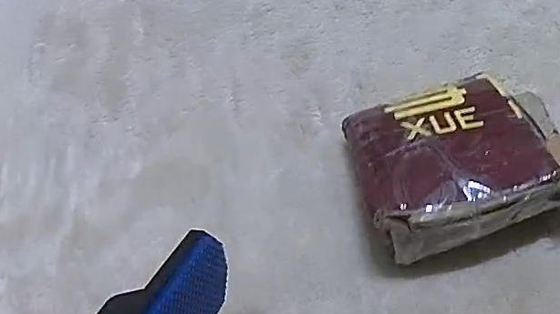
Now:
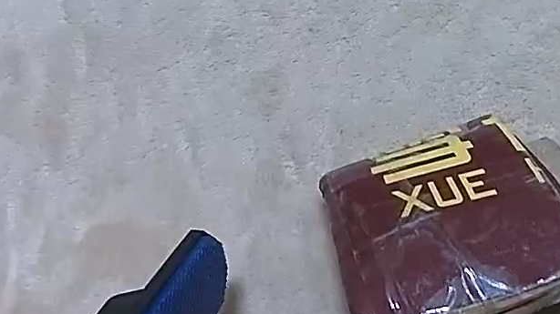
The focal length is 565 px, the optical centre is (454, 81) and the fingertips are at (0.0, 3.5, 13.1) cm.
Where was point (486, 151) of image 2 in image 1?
[477, 96]
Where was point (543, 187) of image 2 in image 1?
[520, 121]
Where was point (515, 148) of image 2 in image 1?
[500, 94]
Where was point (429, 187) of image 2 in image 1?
[430, 119]
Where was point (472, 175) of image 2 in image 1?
[465, 111]
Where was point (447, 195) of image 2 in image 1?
[444, 125]
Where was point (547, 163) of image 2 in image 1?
[527, 107]
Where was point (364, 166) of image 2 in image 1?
[378, 108]
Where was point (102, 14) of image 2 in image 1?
out of view
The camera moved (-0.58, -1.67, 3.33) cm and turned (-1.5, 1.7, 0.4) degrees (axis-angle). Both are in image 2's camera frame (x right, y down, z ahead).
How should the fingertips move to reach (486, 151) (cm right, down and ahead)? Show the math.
Same point in image 1: (477, 96)
Lens distortion: small
Corrected for the turn = (477, 96) rotated by (1.5, -1.7, -0.4) degrees = (460, 81)
Parallax in y = 81 - 151 = -70 px
Pixels from centre = 81 - 81 = 0 px
Depth = (focal length · move down - pixels from centre · move ahead) / parallax = (565 · (-1.67) - 0 · 3.33) / (-70) = (-943.55 - 0) / (-70) = -943.55 / (-70) = 13.5 cm
Right of the camera = (x - centre x) · depth / focal length = (486 - 454) · 13.5 / 565 = 0.8 cm
Down from the camera = (y - centre y) · depth / focal length = (151 - 81) · 13.5 / 565 = 1.7 cm
Offset = (right, down, depth) - fingertips = (0.8, 1.7, 13.5) - (0.0, 3.5, 13.1) = (0.8, -1.8, 0.4) cm
Would closing now pinch that exact spot? maybe
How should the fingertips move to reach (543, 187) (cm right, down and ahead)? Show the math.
Same point in image 1: (520, 121)
Lens distortion: small
Corrected for the turn = (520, 121) rotated by (1.5, -1.7, -0.4) degrees = (503, 106)
Parallax in y = 106 - 187 = -81 px
Pixels from centre = 106 - 81 = 25 px
Depth = (focal length · move down - pixels from centre · move ahead) / parallax = (565 · (-1.67) - 25 · 3.33) / (-81) = (-943.55 - 83.25) / (-81) = -1026.8 / (-81) = 12.7 cm
Right of the camera = (x - centre x) · depth / focal length = (543 - 454) · 12.7 / 565 = 2.0 cm
Down from the camera = (y - centre y) · depth / focal length = (187 - 81) · 12.7 / 565 = 2.4 cm
Offset = (right, down, depth) - fingertips = (2.0, 2.4, 12.7) - (0.0, 3.5, 13.1) = (2.0, -1.1, -0.4) cm
Would closing now pinch that exact spot? maybe
